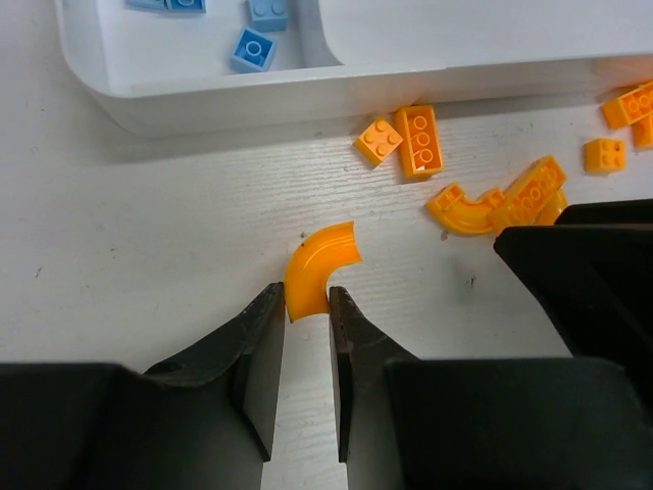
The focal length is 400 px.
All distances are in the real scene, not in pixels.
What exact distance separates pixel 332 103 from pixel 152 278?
10.6 cm

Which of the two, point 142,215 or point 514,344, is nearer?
point 142,215

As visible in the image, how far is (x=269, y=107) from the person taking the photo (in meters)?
0.162

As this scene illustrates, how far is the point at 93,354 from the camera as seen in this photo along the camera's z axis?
16.3 cm

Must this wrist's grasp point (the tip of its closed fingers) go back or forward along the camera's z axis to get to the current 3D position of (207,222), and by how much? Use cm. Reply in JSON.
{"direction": "forward", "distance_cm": 2.6}

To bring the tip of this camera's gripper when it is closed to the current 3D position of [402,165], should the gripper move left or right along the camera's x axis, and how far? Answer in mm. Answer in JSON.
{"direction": "right", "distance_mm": 42}

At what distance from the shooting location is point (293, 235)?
18.2cm

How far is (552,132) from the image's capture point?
214mm

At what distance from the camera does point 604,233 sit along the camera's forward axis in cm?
12.7

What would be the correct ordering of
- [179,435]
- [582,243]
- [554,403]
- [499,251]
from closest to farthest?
[554,403], [179,435], [582,243], [499,251]

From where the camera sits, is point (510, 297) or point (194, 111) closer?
point (194, 111)

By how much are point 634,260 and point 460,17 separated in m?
0.150

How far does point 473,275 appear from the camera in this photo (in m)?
0.200

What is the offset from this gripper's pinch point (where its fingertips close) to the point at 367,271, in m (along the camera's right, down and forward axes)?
(0.024, -0.007, 0.039)

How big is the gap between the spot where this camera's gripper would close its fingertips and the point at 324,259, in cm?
1.4

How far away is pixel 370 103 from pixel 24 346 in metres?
0.175

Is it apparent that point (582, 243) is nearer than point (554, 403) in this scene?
No

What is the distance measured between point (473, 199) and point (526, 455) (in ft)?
0.613

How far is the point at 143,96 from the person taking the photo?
0.430 feet

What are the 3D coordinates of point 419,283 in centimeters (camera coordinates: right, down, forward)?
(4.4, 1.6, 19.4)

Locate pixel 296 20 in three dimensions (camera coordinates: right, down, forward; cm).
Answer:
(-1.5, -10.7, 18.5)

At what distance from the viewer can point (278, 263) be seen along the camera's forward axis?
0.180 meters

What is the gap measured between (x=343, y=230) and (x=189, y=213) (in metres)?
0.071

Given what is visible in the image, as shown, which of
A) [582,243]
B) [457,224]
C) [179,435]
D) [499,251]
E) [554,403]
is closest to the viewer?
[554,403]

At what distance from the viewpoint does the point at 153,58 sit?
0.172 metres

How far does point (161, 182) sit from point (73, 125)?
42 mm

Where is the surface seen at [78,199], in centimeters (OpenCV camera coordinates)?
(-10.5, -2.1, 16.5)
